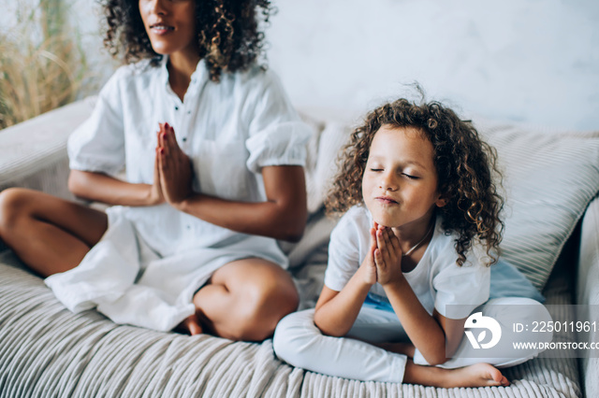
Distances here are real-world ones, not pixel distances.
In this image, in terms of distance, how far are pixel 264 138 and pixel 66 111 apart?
94cm

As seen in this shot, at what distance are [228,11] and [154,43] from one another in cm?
19

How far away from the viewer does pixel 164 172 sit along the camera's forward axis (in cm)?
109

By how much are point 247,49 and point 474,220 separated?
2.21 ft

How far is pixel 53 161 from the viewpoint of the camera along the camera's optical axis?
4.57ft

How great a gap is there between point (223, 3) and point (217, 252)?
584 millimetres

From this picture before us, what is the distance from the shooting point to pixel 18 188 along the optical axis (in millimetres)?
1179

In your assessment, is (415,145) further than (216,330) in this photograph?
No

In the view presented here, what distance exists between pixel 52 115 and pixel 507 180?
1444 mm

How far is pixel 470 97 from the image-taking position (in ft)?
5.41

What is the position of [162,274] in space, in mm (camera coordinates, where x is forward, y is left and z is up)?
(1182, 334, -183)

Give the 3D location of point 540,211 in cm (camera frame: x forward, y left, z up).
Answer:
(116, -58, -3)

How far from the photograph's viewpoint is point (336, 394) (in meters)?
0.86

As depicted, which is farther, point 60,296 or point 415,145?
point 60,296

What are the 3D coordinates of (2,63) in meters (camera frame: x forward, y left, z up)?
(1.93, 1.19, 0.54)

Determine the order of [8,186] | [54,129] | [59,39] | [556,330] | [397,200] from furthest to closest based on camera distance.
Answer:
[59,39] → [54,129] → [8,186] → [556,330] → [397,200]

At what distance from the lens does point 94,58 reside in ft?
7.09

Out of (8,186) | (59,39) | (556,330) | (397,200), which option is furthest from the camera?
(59,39)

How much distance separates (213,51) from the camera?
1122mm

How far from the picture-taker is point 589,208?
1172 millimetres

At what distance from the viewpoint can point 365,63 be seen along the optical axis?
5.74ft

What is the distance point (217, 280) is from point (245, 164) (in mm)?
283

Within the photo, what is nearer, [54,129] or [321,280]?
[321,280]
